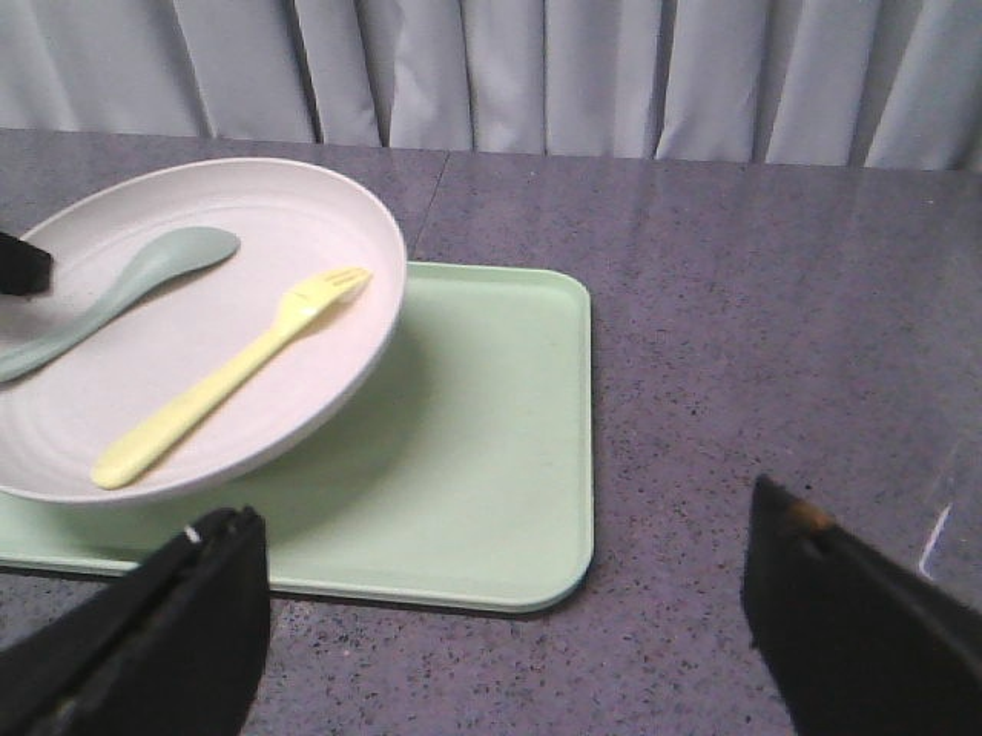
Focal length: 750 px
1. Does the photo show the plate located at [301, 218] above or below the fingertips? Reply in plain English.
In the photo, the plate located at [301, 218] is above the fingertips.
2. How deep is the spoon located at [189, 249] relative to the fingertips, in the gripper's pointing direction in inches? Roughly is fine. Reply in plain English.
13 in from the fingertips.
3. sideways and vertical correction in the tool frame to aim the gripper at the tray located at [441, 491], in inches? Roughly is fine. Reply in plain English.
It's 1 in to the left and 5 in down.
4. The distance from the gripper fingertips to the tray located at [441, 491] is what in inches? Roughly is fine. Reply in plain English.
About 10 in from the tray located at [441, 491].
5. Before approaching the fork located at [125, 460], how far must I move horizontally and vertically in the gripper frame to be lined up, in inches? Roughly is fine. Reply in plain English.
To line the gripper up with the fork located at [125, 460] in its own frame, it should move 7 in to the left and 4 in down.
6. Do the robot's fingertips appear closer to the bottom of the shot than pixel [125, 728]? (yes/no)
No.
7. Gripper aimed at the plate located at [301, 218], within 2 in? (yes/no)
No.
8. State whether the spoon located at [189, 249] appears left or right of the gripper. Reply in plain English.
Left for the spoon located at [189, 249].
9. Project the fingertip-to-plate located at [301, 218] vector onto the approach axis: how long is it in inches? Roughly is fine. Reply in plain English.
14 in along the approach axis.
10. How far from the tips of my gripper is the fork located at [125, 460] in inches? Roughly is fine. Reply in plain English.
My estimate: 11 in.
